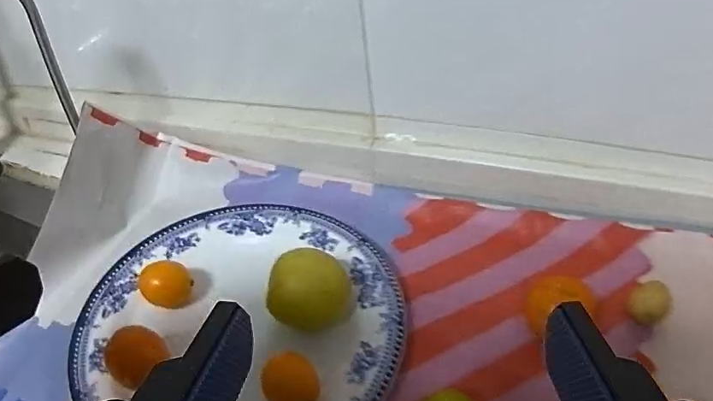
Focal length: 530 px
Operator: The big yellow-green fruit located at (x=307, y=286) is how far from the camera? [centimeters] Use a full sentence.
Robot: From the viewpoint of this photo, the big yellow-green fruit located at (x=307, y=286) is 28.9cm away.
Operator: Which has the larger distance to the camera, the orange fruit located at (x=288, y=374) or the blue-patterned white plate located at (x=231, y=247)? Use a full sentence.
Robot: Of the pair the orange fruit located at (x=288, y=374) and the blue-patterned white plate located at (x=231, y=247), the one farther out is the blue-patterned white plate.
Operator: To grasp the big yellow-green fruit located at (x=307, y=286), what opening width is needed? [centimeters] Use a full sentence.
Robot: Measured across, the big yellow-green fruit located at (x=307, y=286) comes to 4.8cm.
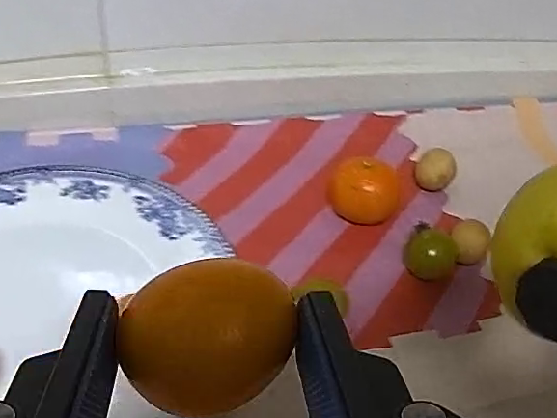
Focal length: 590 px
Operator: The blue-and-white plate located at (x=1, y=256) is how far from the camera? [centimeters] Use a full sentence.
Robot: From the viewpoint of this photo, the blue-and-white plate located at (x=1, y=256) is 32.2cm away.
Operator: To grasp the orange located at (x=210, y=329), what opening width is needed? [centimeters] Tell me briefly.
Robot: Measured across, the orange located at (x=210, y=329) comes to 3.6cm.
